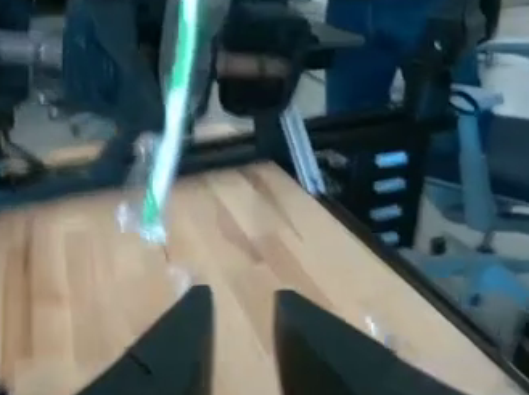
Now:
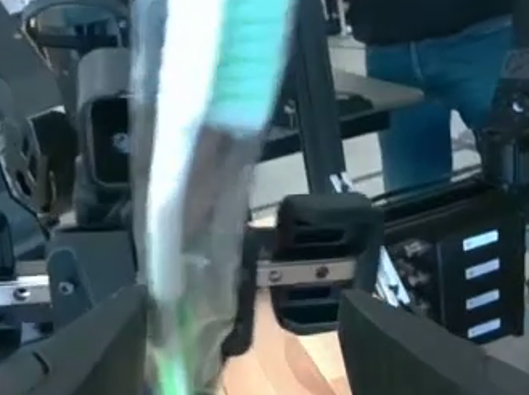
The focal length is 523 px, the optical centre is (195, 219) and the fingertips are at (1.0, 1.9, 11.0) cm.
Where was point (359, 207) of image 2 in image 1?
[292, 19]
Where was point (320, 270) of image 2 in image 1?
[261, 64]
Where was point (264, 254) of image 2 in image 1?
[222, 47]
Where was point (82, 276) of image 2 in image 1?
[96, 32]
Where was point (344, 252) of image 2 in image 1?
[279, 54]
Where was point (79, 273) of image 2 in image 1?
[94, 29]
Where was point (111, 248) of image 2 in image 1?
[119, 11]
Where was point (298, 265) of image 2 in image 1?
[245, 57]
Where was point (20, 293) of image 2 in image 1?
[37, 47]
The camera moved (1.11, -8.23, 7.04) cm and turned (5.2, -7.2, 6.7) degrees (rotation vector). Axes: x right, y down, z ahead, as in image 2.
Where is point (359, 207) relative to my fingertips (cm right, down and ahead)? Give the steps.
In image 1: (292, 19)
Lens distortion: small
With the camera's turn undone = (292, 19) rotated by (-5.2, 7.2, -6.7) degrees = (336, 53)
Shift in y = 53 - 207 = -154 px
Pixels from centre = 53 - 219 = -166 px
Depth = (focal length × move down - pixels from centre × move ahead) / shift = (523 × (-8.23) - (-166) × 7.04) / (-154) = (-4304.29 - (-1168.64)) / (-154) = -3135.65 / (-154) = 20.4 cm
Right of the camera = (x - centre x) × depth / focal length = (359 - 195) × 20.4 / 523 = 6.4 cm
Down from the camera = (y - centre y) × depth / focal length = (207 - 219) × 20.4 / 523 = -0.5 cm
From the fingertips = (right, down, depth) - fingertips = (6.4, -0.5, 20.4) - (1.0, 1.9, 11.0) = (5.4, -2.4, 9.4) cm
Between the fingers? no
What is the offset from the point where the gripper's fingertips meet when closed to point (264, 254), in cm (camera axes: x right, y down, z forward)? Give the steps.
In image 1: (222, 47)
Lens distortion: small
With the camera's turn undone = (222, 47) rotated by (-5.2, 7.2, -6.7) degrees = (270, 91)
Shift in y = 91 - 254 = -163 px
Pixels from centre = 91 - 219 = -128 px
Depth = (focal length × move down - pixels from centre × move ahead) / shift = (523 × (-8.23) - (-128) × 7.04) / (-163) = (-4304.29 - (-901.12)) / (-163) = -3403.17 / (-163) = 20.9 cm
Right of the camera = (x - centre x) × depth / focal length = (264 - 195) × 20.9 / 523 = 2.8 cm
Down from the camera = (y - centre y) × depth / focal length = (254 - 219) × 20.9 / 523 = 1.4 cm
From the fingertips = (right, down, depth) - fingertips = (2.8, 1.4, 20.9) - (1.0, 1.9, 11.0) = (1.8, -0.5, 9.9) cm
Between the fingers? no
